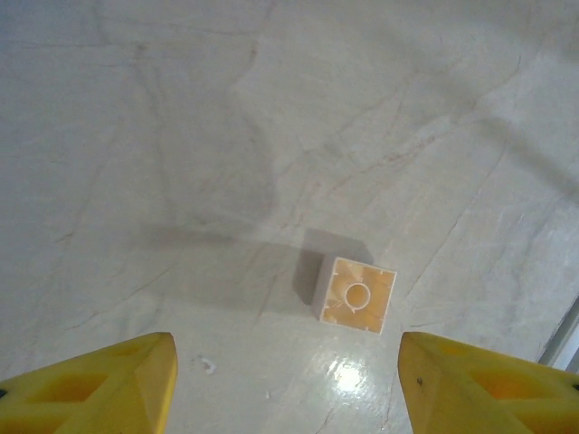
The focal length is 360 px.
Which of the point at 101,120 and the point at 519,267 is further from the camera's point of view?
the point at 519,267

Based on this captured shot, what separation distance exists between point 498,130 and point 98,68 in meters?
0.21

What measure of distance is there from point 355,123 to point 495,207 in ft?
0.31

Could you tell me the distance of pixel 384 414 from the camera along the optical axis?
0.19 meters

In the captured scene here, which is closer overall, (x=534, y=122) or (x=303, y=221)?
(x=303, y=221)

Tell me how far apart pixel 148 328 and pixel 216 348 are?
35 mm

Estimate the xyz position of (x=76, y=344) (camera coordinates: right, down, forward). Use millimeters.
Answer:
(-100, 60, 169)

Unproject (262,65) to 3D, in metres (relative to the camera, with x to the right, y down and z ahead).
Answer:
(-0.011, -0.078, 0.180)

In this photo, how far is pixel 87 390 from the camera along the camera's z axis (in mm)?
71

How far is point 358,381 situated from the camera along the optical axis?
19.1 cm

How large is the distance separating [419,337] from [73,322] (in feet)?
0.52

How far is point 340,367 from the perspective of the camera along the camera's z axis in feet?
0.62

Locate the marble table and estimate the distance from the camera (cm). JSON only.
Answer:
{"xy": [181, 136], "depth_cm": 17.4}

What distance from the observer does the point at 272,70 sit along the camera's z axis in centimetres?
18.1

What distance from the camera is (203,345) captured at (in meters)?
0.18

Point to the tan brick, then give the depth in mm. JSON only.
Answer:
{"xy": [354, 295], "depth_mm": 167}

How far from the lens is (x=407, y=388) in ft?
0.29

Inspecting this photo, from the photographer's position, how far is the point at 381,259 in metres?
0.19
